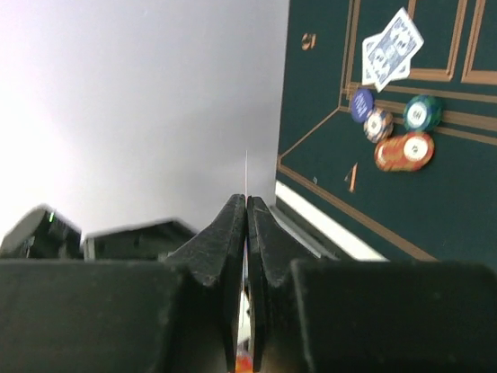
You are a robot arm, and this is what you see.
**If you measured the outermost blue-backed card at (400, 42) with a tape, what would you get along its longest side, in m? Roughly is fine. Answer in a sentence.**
Along its longest axis, the outermost blue-backed card at (400, 42) measures 0.09 metres.

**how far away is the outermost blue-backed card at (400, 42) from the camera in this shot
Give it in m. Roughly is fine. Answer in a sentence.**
The outermost blue-backed card at (400, 42) sits 0.45 metres from the camera.

